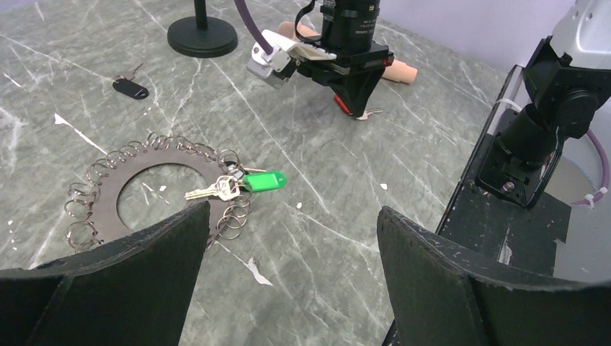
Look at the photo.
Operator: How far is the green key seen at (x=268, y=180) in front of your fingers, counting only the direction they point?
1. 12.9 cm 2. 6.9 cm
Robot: 1
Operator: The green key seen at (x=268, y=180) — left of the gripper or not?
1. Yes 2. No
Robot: 1
